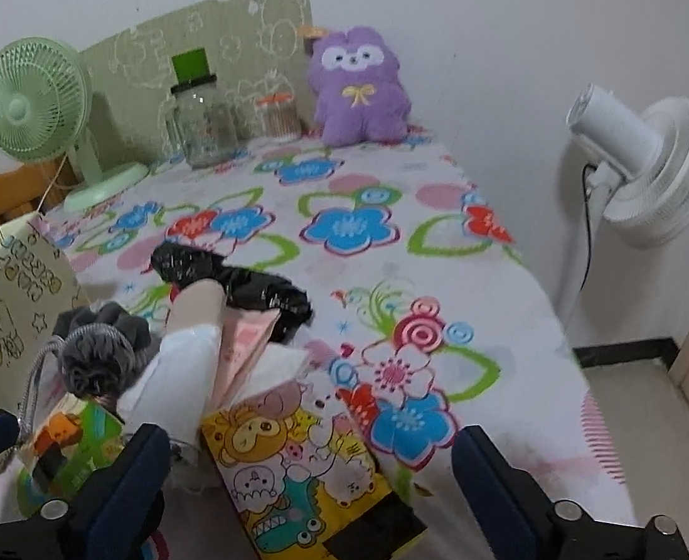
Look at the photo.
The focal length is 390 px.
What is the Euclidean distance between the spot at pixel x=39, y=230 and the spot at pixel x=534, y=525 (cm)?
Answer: About 30.5 centimetres apart.
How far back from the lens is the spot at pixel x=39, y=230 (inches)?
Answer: It's roughly 8.2 inches from the lens.
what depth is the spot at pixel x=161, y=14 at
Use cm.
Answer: I'd say 51.8 centimetres.
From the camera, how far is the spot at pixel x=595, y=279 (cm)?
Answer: It's roughly 83.9 centimetres from the lens.
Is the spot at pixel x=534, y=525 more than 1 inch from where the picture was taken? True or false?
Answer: True.
